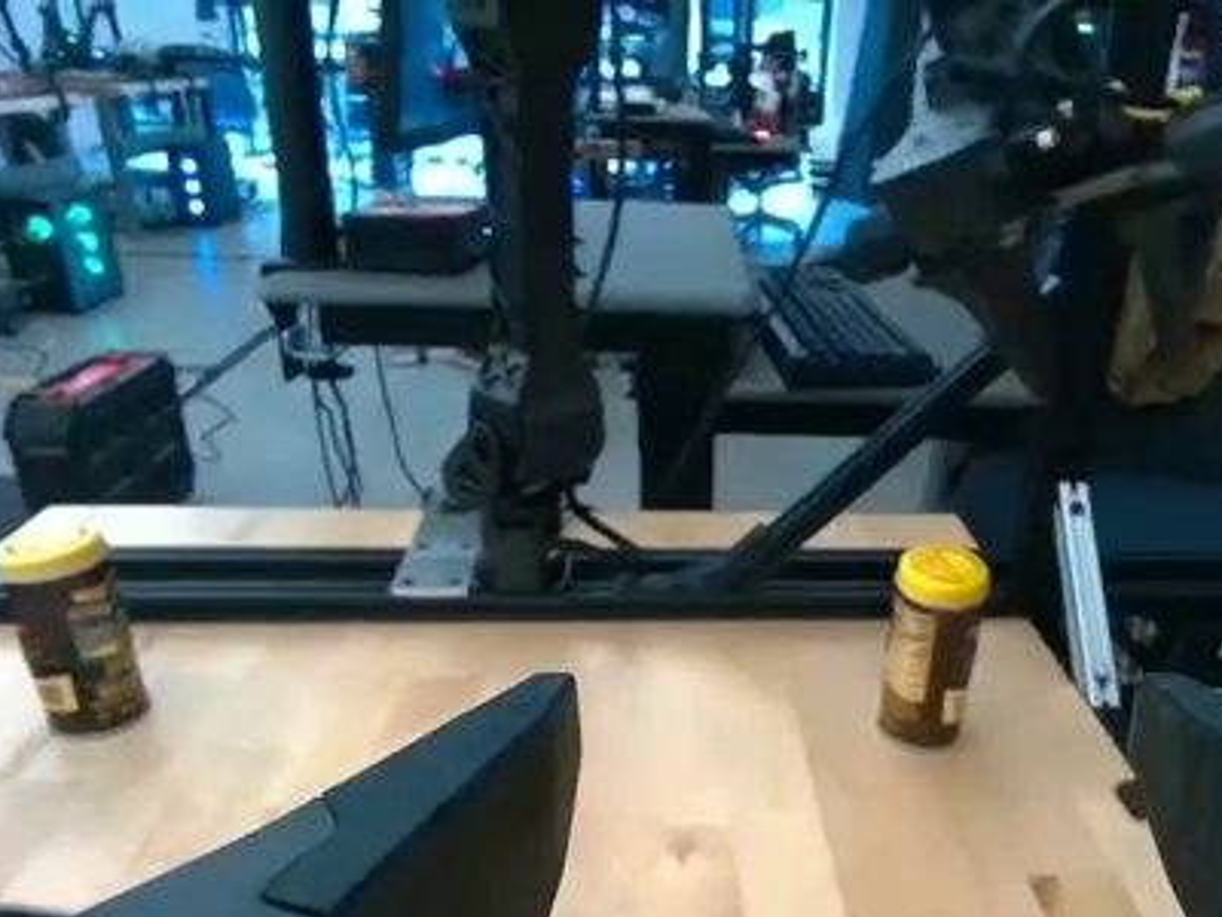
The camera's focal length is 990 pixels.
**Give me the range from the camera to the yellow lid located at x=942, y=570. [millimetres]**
538 mm.

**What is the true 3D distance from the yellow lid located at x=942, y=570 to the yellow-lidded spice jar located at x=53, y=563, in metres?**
~0.459 m

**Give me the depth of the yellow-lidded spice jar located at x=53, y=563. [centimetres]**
About 49.7 cm.

